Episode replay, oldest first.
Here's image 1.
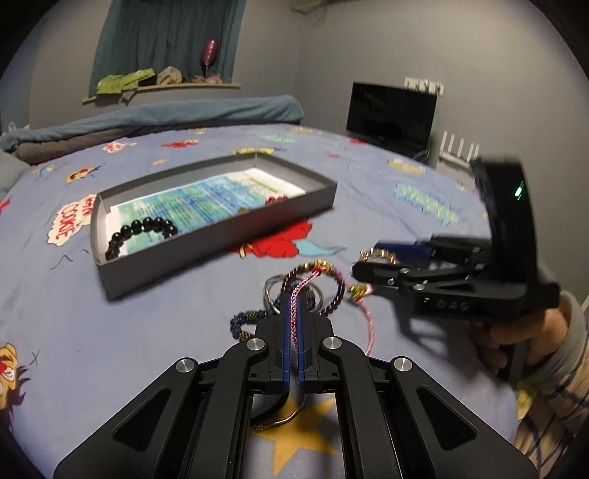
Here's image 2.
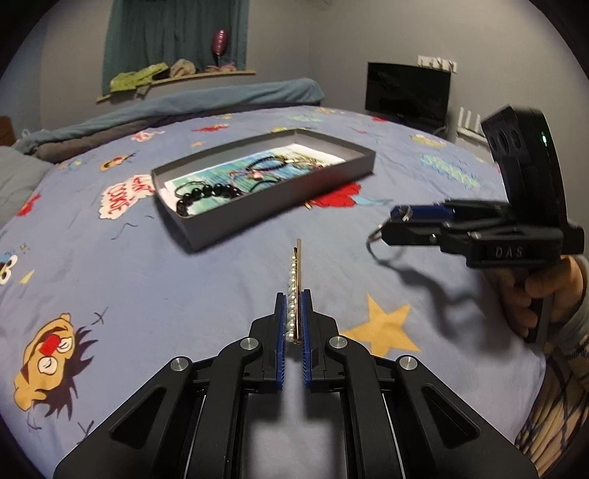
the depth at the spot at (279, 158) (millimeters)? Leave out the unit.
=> 364
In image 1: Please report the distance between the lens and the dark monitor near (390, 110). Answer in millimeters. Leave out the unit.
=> 1320
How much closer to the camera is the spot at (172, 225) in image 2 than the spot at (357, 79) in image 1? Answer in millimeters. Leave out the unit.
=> 1347
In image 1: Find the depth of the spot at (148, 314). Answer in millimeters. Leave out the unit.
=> 138
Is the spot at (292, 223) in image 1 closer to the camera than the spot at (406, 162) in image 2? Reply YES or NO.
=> YES.
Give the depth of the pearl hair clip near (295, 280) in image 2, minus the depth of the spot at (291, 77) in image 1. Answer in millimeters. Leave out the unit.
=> -1975
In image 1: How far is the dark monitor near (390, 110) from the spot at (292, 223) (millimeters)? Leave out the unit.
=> 1565
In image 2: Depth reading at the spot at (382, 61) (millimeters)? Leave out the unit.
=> 1353
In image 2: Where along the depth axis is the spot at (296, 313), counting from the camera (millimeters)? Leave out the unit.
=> 117
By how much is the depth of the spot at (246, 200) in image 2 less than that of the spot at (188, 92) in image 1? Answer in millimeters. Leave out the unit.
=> 1455
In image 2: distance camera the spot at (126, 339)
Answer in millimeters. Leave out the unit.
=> 112
